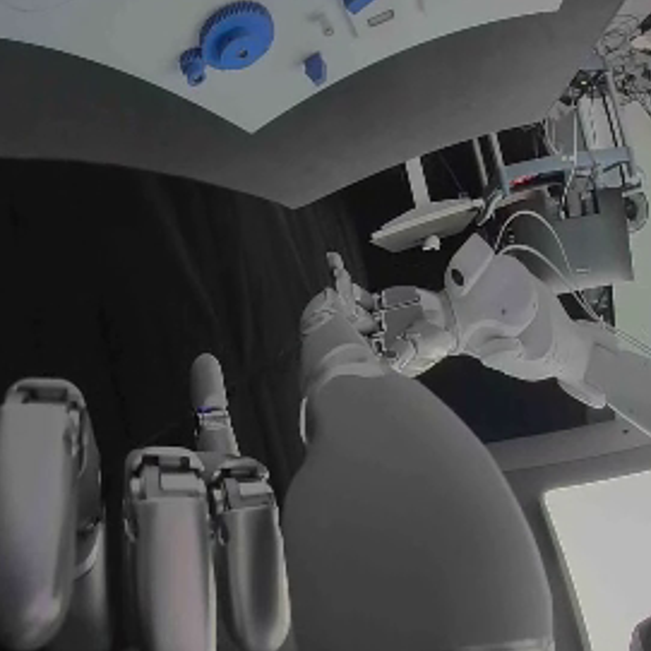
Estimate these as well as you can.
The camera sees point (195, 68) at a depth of 231 millimetres.
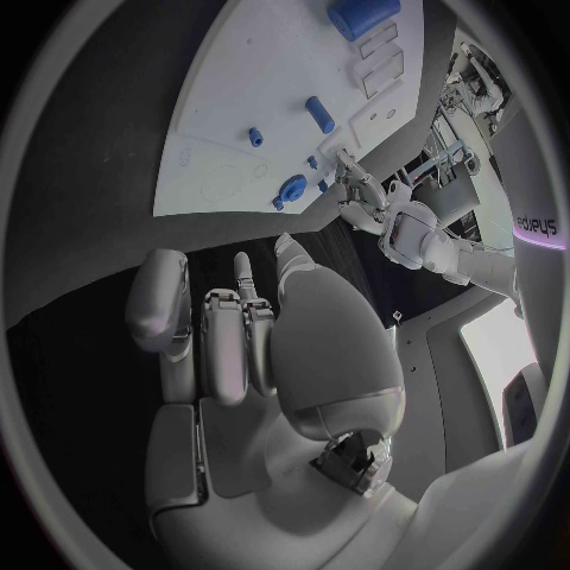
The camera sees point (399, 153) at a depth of 383 millimetres.
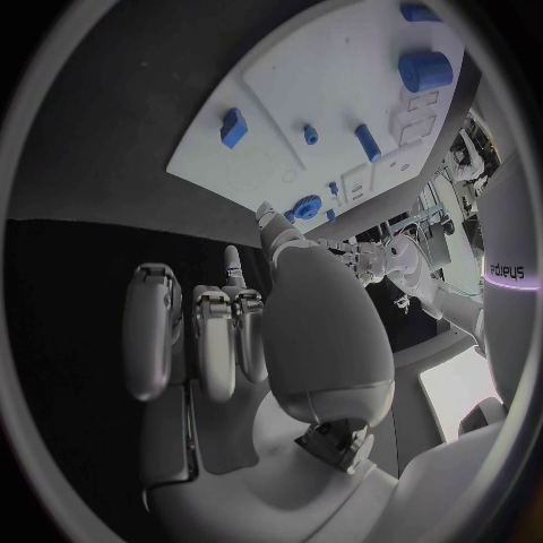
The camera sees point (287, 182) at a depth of 221 millimetres.
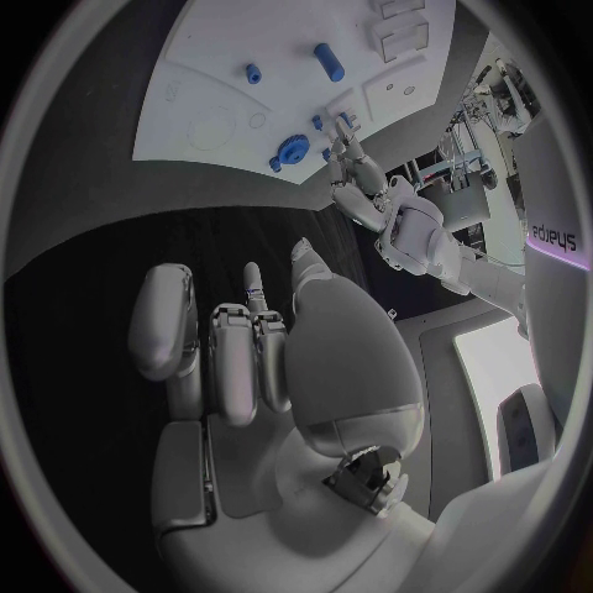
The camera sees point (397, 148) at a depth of 387 millimetres.
